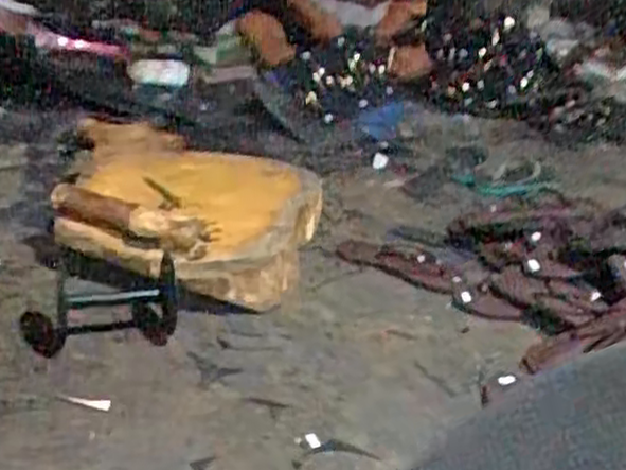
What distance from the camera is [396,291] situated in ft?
5.18

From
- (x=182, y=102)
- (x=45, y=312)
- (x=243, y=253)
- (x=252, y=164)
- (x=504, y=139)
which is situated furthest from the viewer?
(x=182, y=102)

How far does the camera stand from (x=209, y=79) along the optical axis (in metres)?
2.33

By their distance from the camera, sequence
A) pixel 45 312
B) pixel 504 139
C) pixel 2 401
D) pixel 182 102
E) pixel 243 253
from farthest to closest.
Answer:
pixel 182 102 → pixel 504 139 → pixel 243 253 → pixel 45 312 → pixel 2 401

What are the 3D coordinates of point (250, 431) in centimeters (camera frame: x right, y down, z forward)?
(-8.3, 25.9, 106.4)

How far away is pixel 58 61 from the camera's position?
2616 mm

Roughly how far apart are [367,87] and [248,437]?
1481mm

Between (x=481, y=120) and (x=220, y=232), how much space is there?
121.6 centimetres

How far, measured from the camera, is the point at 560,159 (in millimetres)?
2373

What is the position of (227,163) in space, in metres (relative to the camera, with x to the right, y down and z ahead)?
(-0.178, -0.147, 1.653)

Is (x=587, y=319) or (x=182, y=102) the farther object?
(x=182, y=102)

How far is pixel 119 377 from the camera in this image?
115.7 cm

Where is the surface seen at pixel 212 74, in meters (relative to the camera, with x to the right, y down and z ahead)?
(-0.293, -0.466, 2.322)

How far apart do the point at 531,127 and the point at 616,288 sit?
1.07m

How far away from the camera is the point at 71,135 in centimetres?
174.0

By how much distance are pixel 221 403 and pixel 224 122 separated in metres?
1.46

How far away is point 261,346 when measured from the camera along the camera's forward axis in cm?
125.7

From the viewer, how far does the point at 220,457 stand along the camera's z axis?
1.02 metres

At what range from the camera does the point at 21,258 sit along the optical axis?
4.820ft

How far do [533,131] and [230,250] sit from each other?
1233mm

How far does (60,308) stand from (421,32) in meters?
1.85

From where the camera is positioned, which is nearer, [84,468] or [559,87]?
[84,468]
